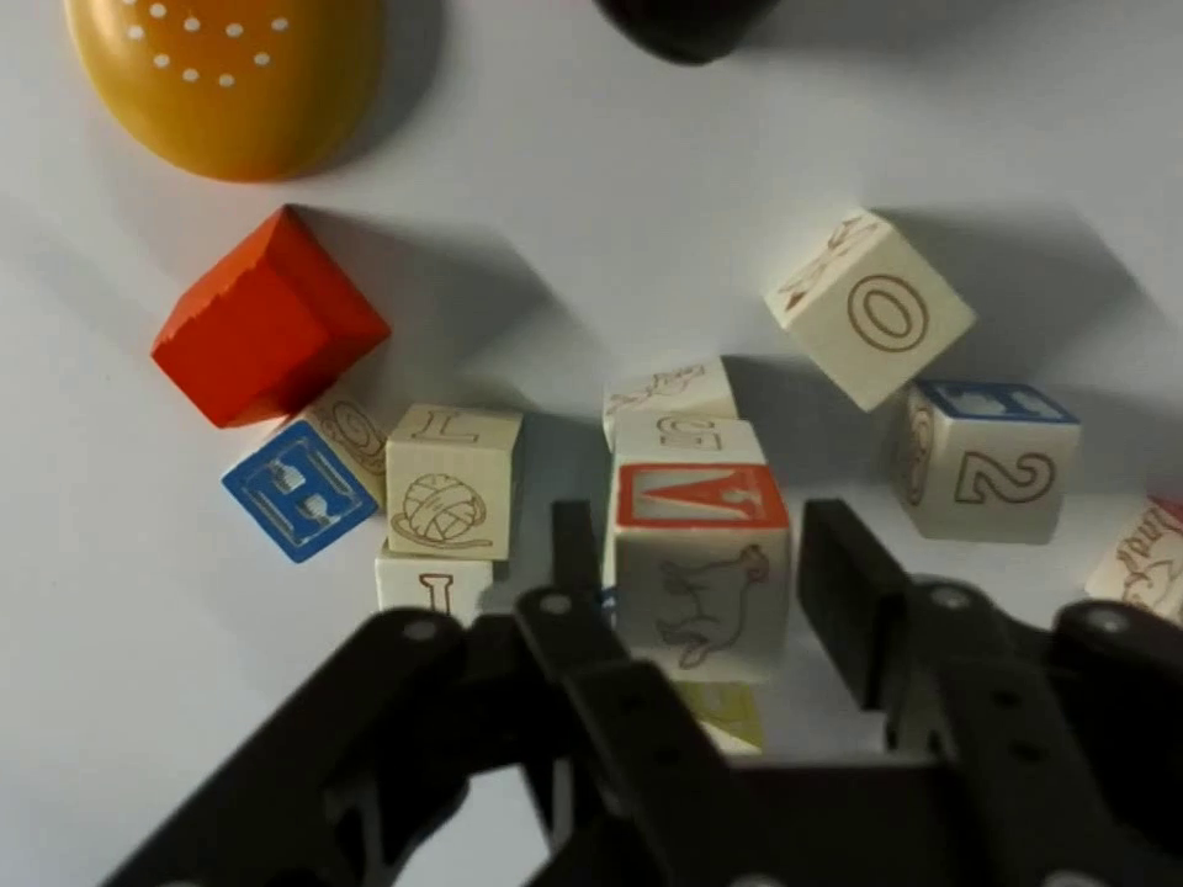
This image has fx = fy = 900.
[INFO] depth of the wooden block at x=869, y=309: 19.4 centimetres
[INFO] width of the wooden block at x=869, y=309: 3.0 centimetres
